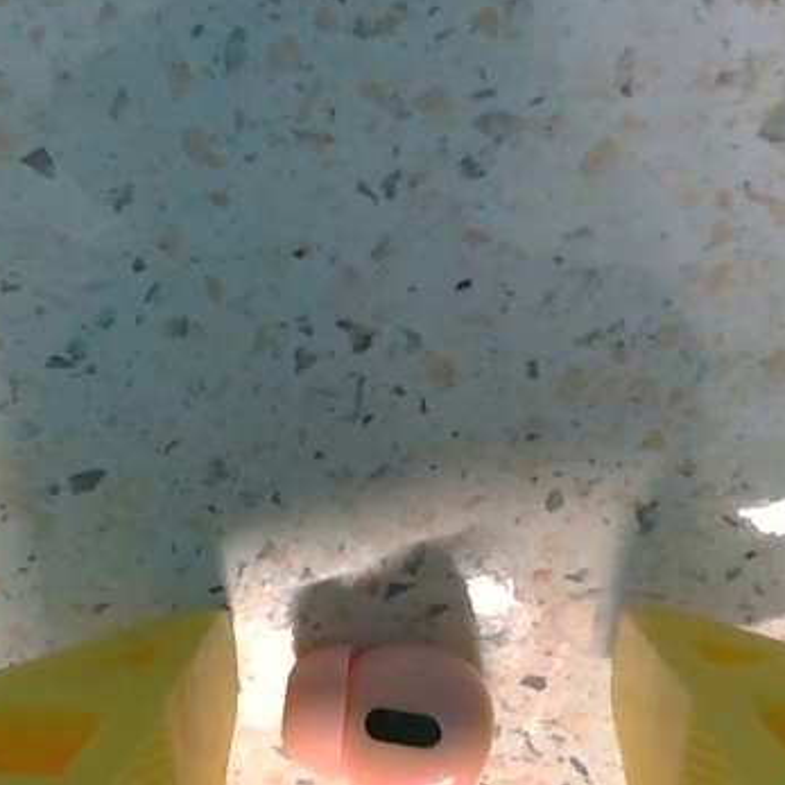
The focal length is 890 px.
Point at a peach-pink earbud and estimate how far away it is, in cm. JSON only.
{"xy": [394, 720], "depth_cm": 8.4}
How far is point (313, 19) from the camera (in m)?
0.075
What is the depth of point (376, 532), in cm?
9.0
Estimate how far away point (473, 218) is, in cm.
8.1
